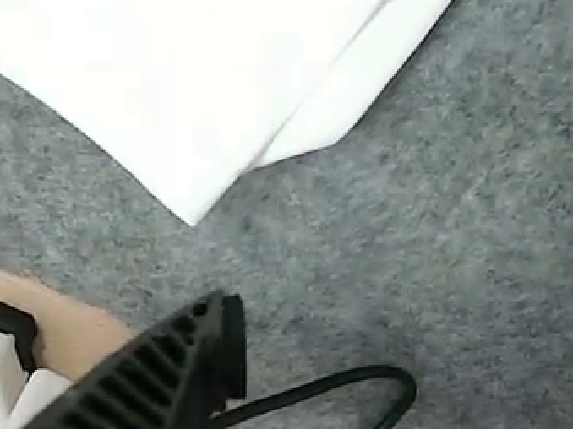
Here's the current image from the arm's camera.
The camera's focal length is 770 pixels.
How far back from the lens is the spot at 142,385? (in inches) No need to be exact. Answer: 4 inches
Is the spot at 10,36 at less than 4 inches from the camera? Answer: No
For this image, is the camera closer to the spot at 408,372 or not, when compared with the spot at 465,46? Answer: No
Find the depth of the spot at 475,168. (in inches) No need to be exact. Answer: 7 inches
